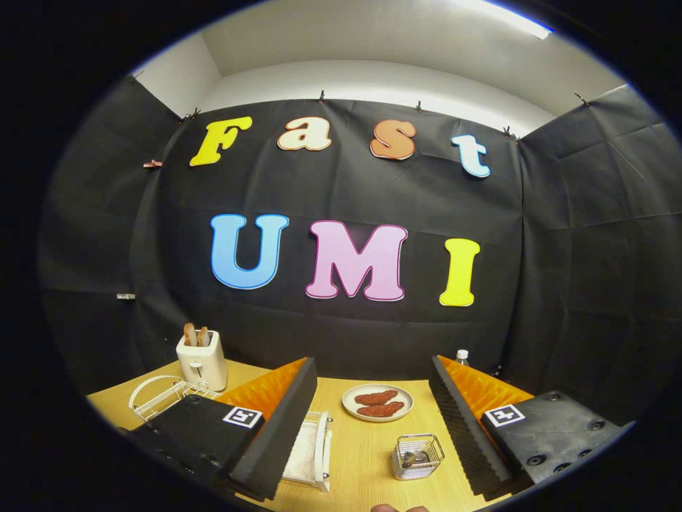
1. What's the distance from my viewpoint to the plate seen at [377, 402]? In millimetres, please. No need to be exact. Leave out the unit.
512
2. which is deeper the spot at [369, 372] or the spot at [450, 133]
spot at [450, 133]
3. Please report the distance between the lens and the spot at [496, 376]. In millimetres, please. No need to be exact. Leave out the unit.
785
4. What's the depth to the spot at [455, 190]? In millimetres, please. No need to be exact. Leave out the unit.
827
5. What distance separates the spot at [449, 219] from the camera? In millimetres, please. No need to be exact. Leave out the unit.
815
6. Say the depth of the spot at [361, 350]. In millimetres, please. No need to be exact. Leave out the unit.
750
